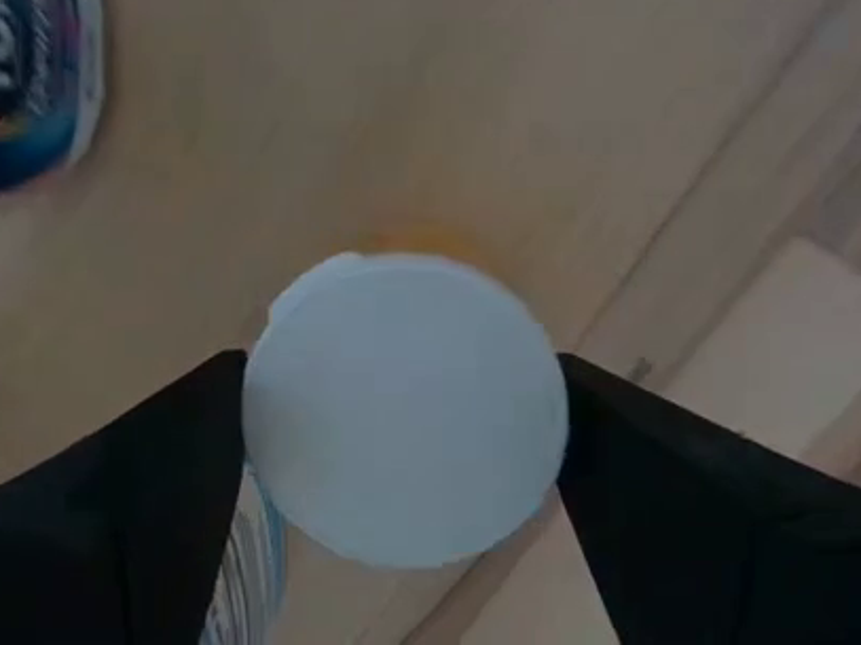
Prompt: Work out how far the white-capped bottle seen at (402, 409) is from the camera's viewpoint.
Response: The camera is 3.6 inches from the white-capped bottle seen at (402, 409).

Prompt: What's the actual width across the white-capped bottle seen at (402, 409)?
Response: Something like 1.7 inches.

